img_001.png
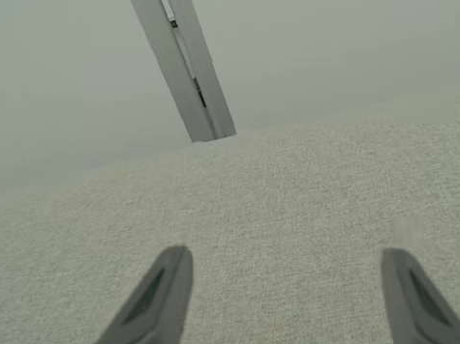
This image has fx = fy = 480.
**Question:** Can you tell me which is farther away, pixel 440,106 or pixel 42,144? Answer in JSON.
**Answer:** {"answer": "pixel 42,144"}

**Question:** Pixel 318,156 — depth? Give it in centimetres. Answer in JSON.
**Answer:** {"answer_cm": 35.7}

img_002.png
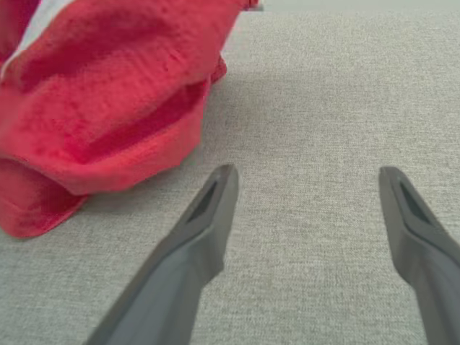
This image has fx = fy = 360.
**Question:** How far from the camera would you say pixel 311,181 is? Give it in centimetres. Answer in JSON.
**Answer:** {"answer_cm": 19.5}

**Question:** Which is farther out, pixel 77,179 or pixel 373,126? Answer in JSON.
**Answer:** {"answer": "pixel 373,126"}

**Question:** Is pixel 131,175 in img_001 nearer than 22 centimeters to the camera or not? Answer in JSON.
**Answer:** {"answer": false}

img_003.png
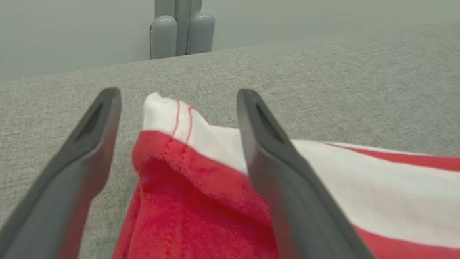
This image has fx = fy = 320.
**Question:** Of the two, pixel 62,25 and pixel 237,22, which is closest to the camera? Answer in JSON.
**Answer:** {"answer": "pixel 62,25"}

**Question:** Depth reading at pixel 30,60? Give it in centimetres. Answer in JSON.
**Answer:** {"answer_cm": 41.0}

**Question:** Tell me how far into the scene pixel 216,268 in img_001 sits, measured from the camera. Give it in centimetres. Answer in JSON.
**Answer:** {"answer_cm": 27.5}

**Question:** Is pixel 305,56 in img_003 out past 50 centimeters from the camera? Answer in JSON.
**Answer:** {"answer": false}

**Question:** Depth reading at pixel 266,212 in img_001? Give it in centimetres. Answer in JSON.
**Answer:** {"answer_cm": 30.8}

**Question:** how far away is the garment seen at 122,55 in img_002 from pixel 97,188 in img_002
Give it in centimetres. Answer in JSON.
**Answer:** {"answer_cm": 6.3}

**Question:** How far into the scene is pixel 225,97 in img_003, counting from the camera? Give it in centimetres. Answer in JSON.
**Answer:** {"answer_cm": 18.9}

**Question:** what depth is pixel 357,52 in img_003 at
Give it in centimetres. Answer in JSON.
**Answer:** {"answer_cm": 24.8}

